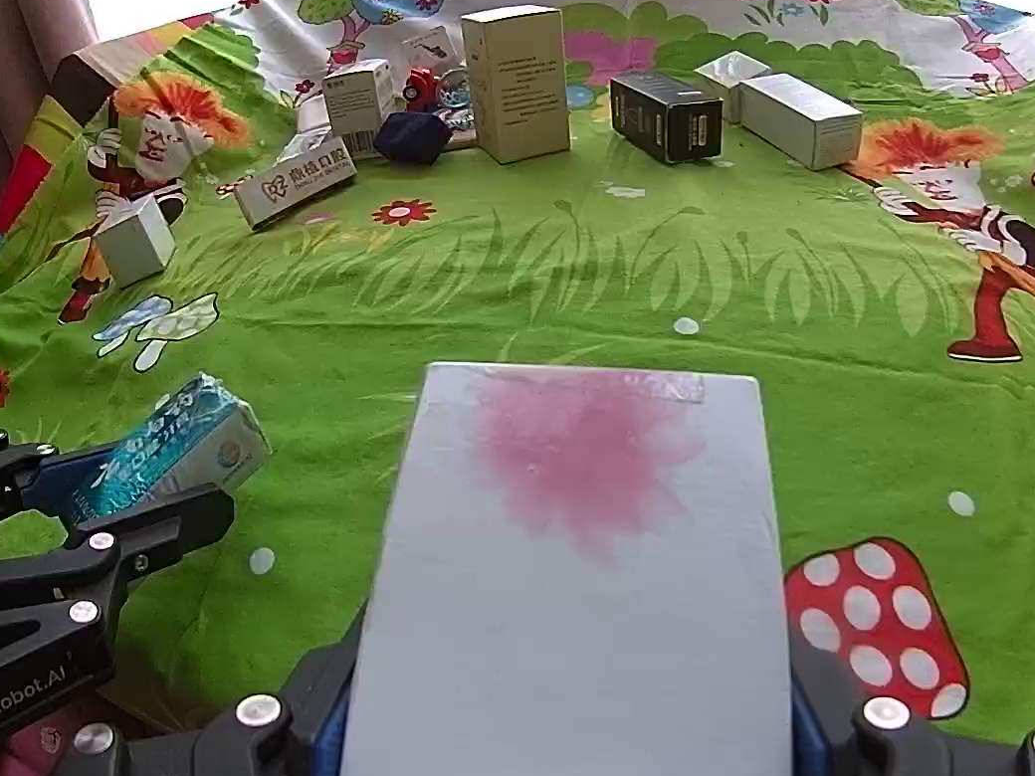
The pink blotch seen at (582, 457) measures 3.3 centimeters across.
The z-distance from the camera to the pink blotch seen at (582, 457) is 10.4 centimeters.
